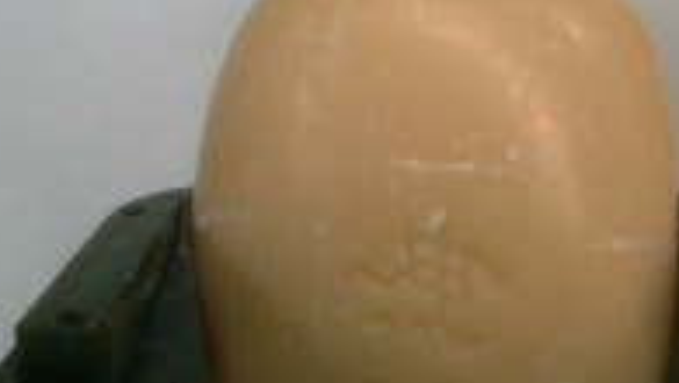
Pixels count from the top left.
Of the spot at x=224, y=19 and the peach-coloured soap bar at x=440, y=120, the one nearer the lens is the peach-coloured soap bar at x=440, y=120.
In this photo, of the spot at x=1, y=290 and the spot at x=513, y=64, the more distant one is the spot at x=1, y=290.
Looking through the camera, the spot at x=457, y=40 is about 8 cm away.
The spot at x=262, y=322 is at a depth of 8 cm.
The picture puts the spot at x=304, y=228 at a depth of 8 cm.
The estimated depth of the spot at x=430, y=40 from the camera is 8 cm.
